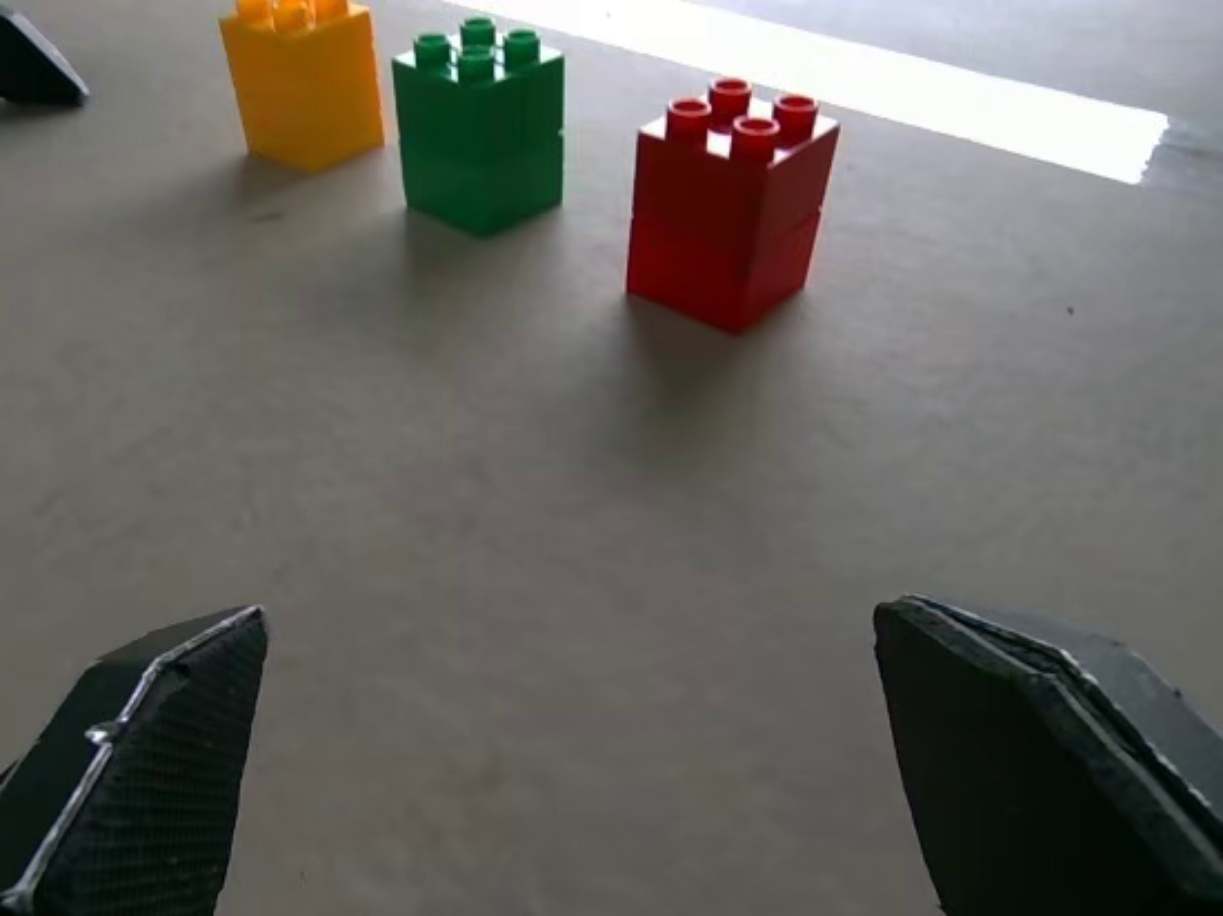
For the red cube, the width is 4.5 cm.
